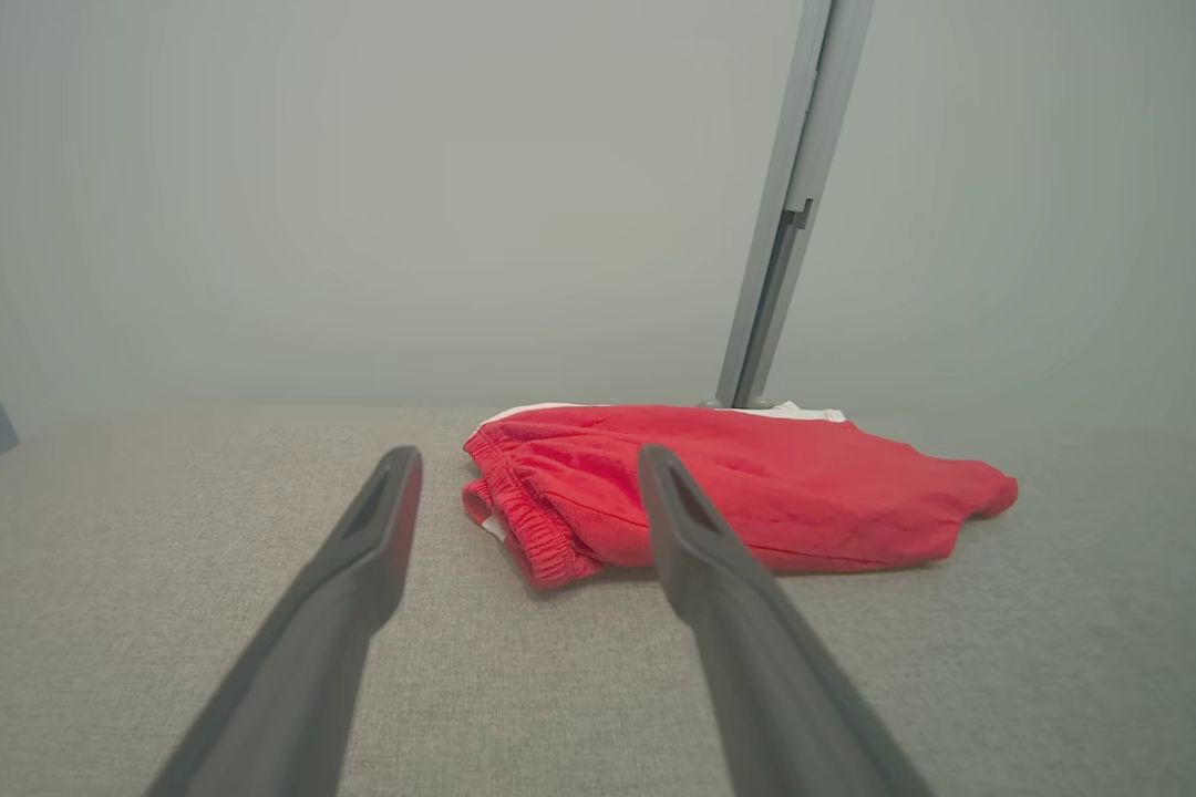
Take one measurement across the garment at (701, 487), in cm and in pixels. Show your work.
True size ~ 31.9 cm
Endpoints: (463, 503), (996, 468)
Size in pixels = sqrt((996 - 463)**2 + (503 - 468)**2) = 534 px
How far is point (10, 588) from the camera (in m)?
0.243
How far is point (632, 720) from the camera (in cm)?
19.8
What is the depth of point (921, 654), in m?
0.227
